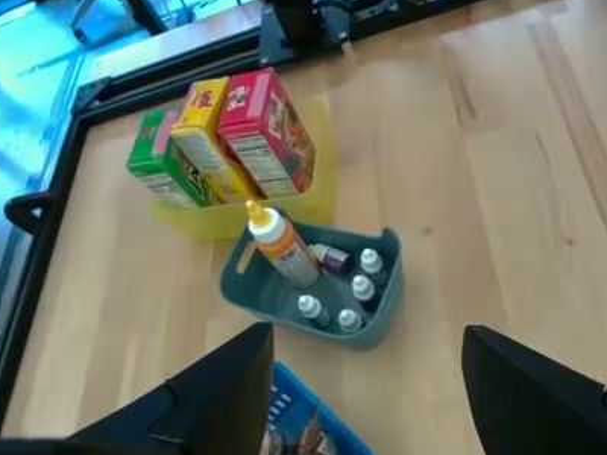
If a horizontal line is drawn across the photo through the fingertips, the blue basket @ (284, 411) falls below it.
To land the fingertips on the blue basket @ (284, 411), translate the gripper 4.3 cm to the left, 20.8 cm down and 25.1 cm forward.
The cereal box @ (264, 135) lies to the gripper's left.
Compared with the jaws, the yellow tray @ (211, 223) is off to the left.
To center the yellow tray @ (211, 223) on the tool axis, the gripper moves 12.6 cm to the left and 8.4 cm down.
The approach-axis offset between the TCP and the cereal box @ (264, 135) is 35.9 cm.
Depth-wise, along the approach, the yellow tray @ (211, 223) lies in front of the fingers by 39.7 cm.
